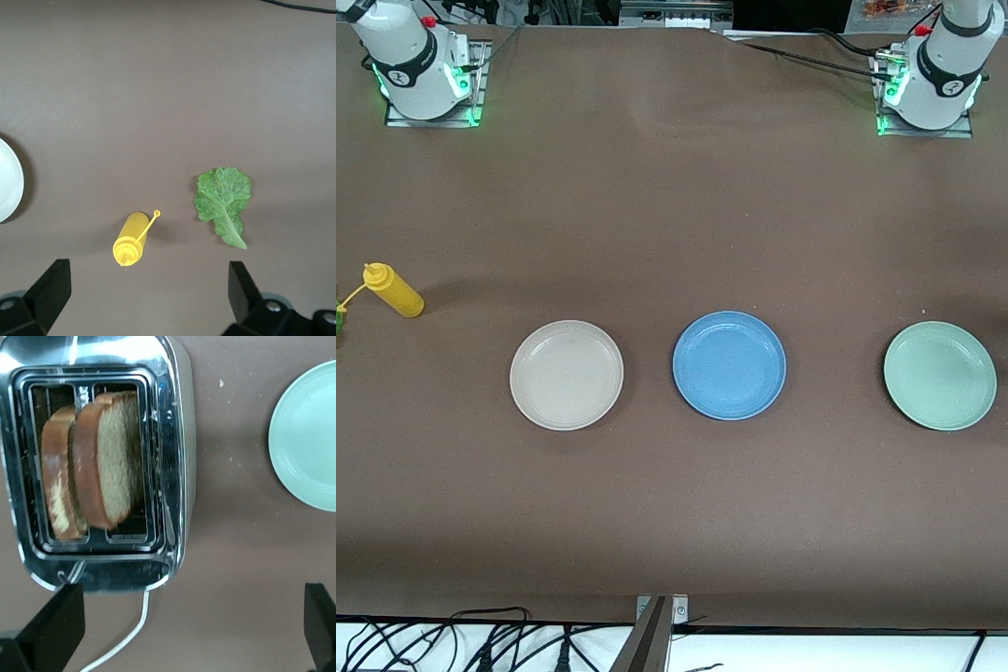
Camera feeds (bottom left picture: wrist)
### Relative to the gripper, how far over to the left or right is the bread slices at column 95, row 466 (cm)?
7.9 cm left

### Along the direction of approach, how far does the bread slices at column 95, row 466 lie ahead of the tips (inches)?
about 4.3 in

